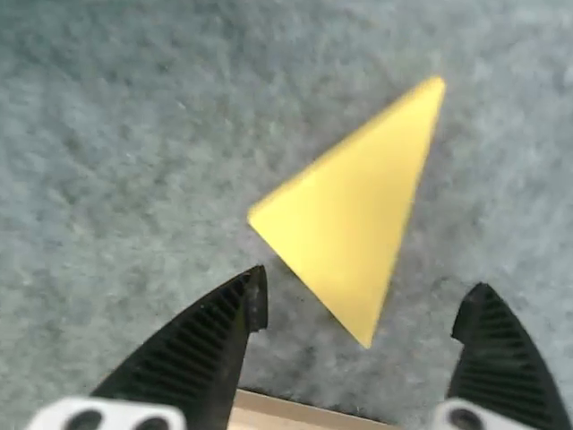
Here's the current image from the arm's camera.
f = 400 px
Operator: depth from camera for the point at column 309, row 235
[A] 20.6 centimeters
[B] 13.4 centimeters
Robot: B
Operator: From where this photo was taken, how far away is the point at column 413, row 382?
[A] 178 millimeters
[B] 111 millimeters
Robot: A
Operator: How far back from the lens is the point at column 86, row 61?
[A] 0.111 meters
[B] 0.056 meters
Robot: A
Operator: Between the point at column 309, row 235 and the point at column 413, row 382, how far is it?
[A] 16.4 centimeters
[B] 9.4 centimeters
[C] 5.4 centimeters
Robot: B
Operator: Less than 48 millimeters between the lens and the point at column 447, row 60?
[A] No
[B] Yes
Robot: A
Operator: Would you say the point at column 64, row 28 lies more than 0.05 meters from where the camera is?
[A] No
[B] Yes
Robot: B
